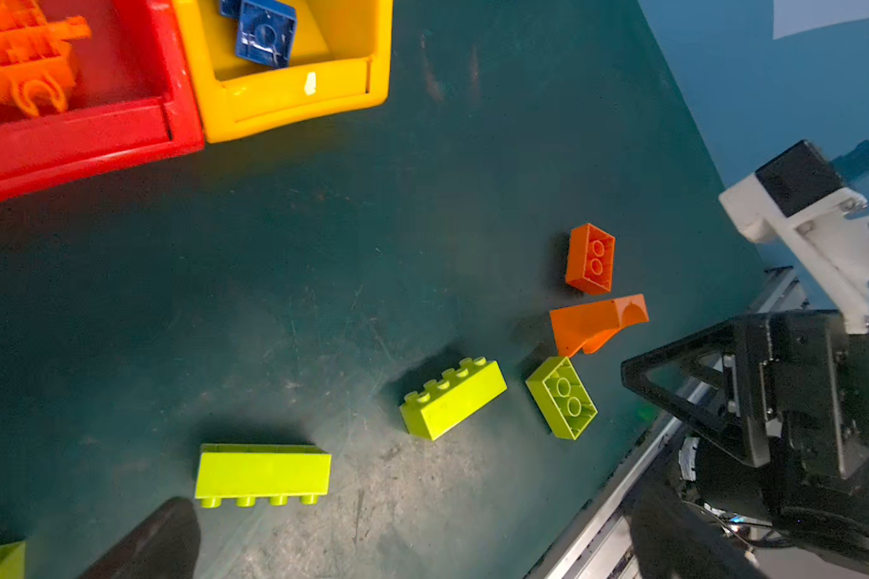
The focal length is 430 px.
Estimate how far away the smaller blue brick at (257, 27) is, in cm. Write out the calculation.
Real size: about 3.2 cm
Edges: (238, 24), (294, 35)
Apparent size = sqrt((294 - 238)^2 + (35 - 24)^2) = 57 px
Depth = focal length * real size / apparent size = 430 * 3.2 / 57 = 24.1 cm
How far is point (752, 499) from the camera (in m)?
0.32
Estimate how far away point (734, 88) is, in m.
0.49
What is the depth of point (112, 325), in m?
0.22
